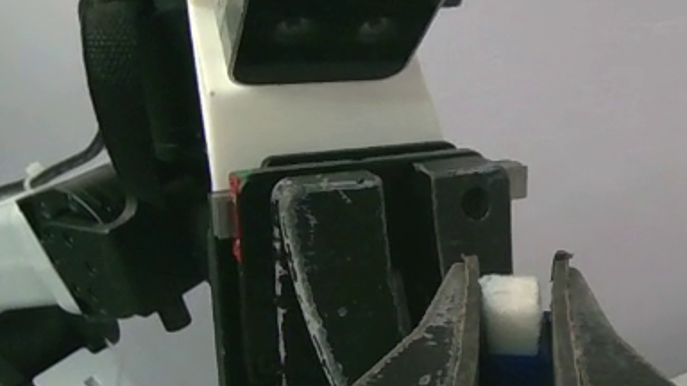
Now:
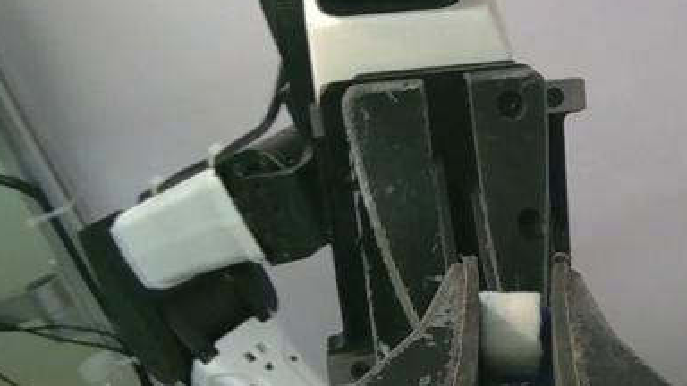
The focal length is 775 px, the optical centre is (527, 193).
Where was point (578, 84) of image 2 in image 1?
moved
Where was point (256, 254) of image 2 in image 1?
moved
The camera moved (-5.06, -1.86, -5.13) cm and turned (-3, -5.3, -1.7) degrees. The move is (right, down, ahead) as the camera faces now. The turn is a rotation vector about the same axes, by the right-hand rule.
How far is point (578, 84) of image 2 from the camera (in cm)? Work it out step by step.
Match in image 1: it moved, so can't triangulate
Depth by eye ≈ 23.3 cm
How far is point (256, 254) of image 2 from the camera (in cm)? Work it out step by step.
Match in image 1: it moved, so can't triangulate
Depth by eye ≈ 37.8 cm
